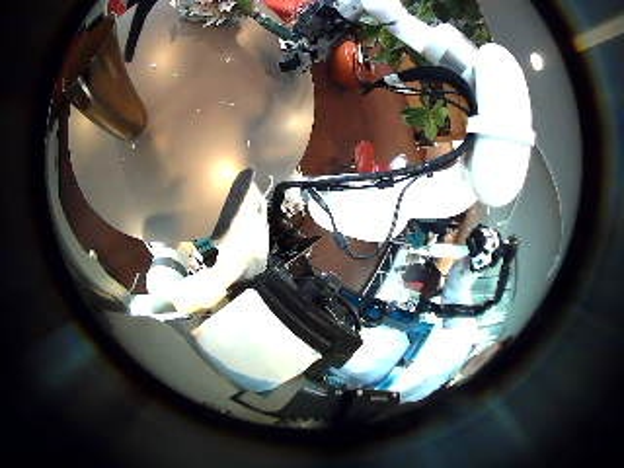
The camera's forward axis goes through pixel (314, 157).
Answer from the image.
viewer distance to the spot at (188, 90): 11 inches
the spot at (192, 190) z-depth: 11 inches
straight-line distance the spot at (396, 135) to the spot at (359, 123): 77 inches
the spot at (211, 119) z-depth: 13 inches
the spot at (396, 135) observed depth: 142 inches
